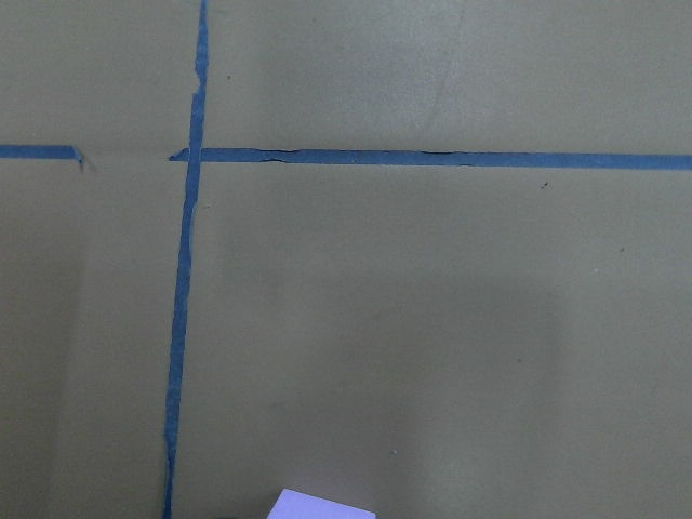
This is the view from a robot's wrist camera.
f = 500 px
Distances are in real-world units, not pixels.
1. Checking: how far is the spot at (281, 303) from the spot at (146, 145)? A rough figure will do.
approximately 15 cm
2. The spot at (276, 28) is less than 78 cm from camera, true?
yes
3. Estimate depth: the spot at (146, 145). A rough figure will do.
approximately 36 cm
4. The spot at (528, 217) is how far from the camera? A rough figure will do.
approximately 34 cm
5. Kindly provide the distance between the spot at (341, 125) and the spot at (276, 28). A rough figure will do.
approximately 9 cm
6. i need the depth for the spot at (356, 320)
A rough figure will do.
approximately 34 cm
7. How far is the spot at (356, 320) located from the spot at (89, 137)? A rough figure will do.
approximately 23 cm
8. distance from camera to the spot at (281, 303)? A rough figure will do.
approximately 34 cm
